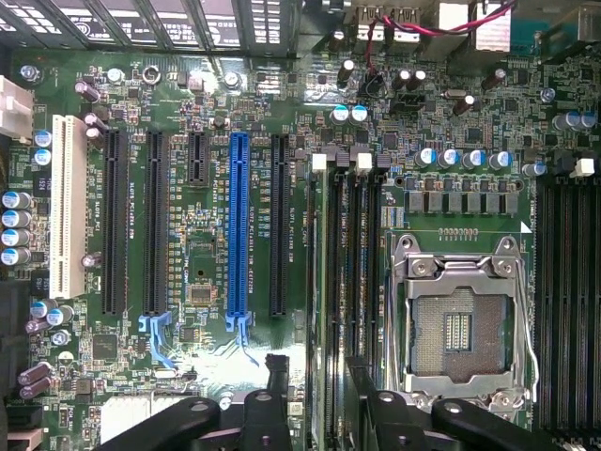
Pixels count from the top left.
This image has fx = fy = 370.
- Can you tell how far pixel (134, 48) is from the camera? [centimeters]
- Around 18.5 cm
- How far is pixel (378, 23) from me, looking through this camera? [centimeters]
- Around 18.0 cm
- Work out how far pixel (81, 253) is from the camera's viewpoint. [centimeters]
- Around 18.1 cm
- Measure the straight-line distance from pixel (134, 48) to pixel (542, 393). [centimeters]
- Around 28.1 cm
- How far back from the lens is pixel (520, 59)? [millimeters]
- Around 201 mm
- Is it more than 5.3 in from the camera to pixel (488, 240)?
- Yes
